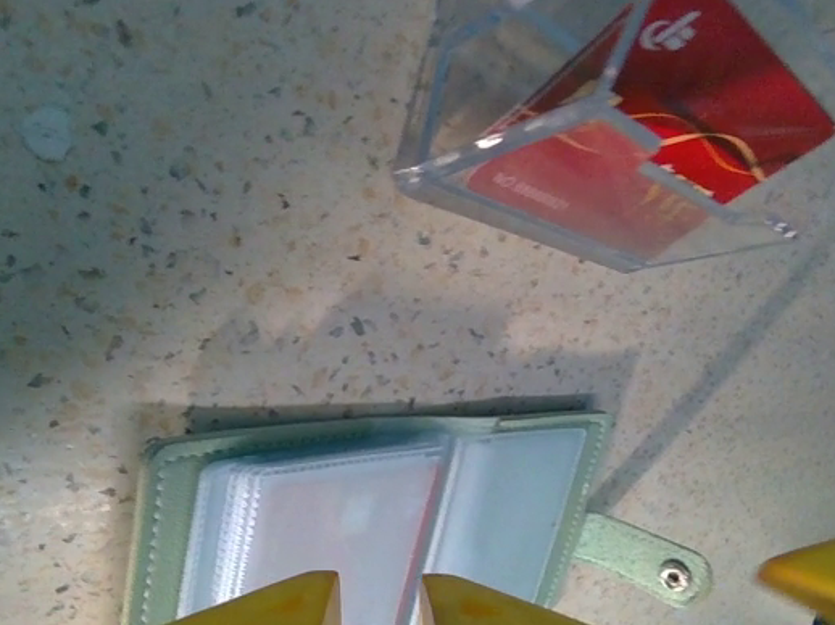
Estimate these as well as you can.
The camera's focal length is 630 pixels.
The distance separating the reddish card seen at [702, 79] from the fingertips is 12.0 centimetres.
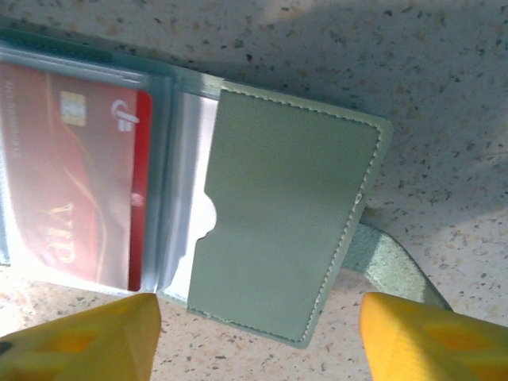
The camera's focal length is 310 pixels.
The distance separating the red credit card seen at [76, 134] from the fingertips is 8.9 centimetres.
